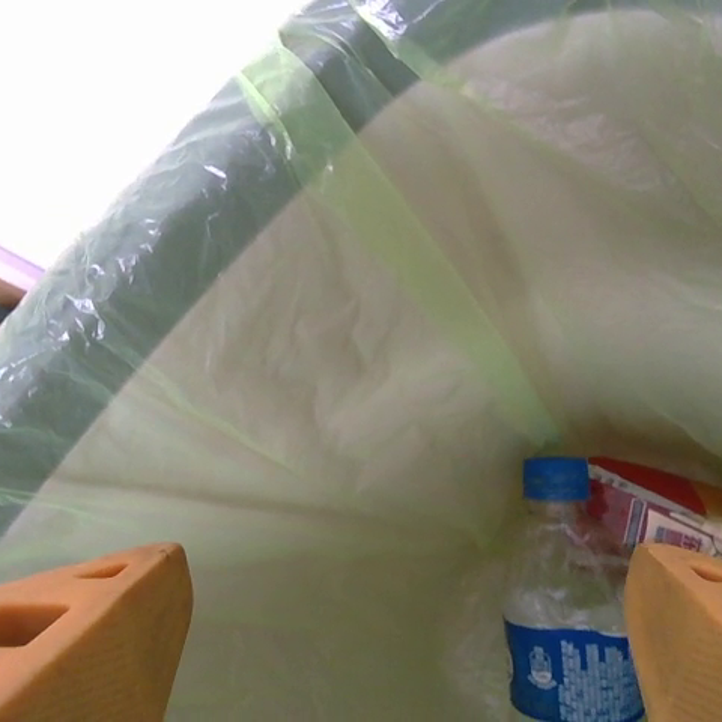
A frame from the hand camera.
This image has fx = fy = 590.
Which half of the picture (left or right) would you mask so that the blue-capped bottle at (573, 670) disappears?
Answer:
right
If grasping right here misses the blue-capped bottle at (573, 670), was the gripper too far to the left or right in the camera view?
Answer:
left
